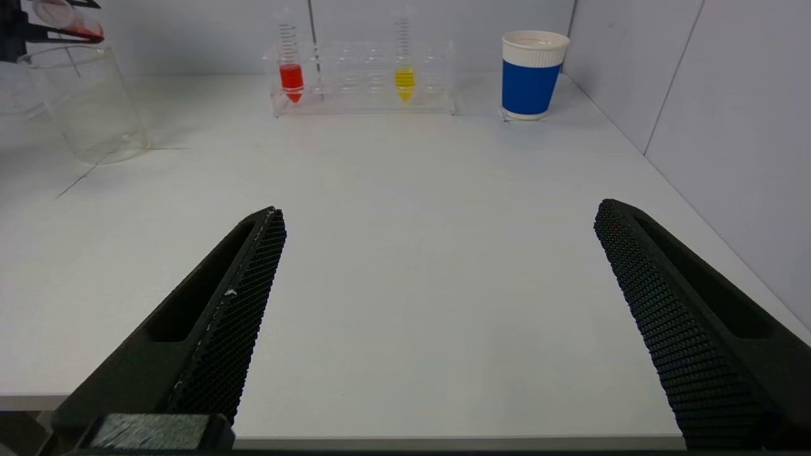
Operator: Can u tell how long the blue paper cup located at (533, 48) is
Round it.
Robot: Roughly 4 inches.
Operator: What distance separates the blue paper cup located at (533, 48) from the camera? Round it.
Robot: Roughly 18 inches.
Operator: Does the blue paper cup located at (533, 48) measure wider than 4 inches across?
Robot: No.
